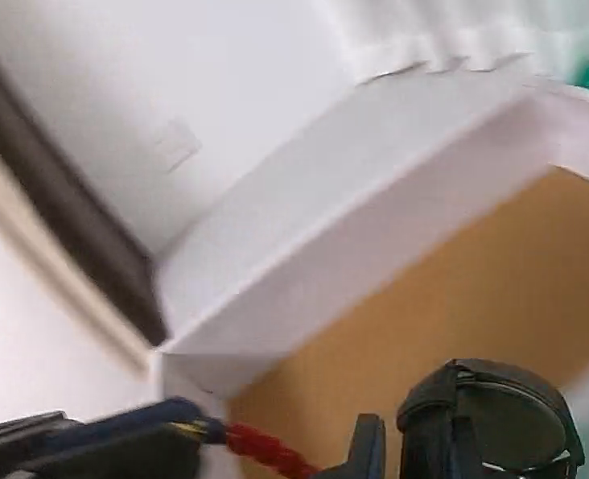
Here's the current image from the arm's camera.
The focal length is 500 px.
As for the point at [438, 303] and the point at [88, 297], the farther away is the point at [88, 297].
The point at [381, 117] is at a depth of 921mm.
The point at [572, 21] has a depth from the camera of 527mm.
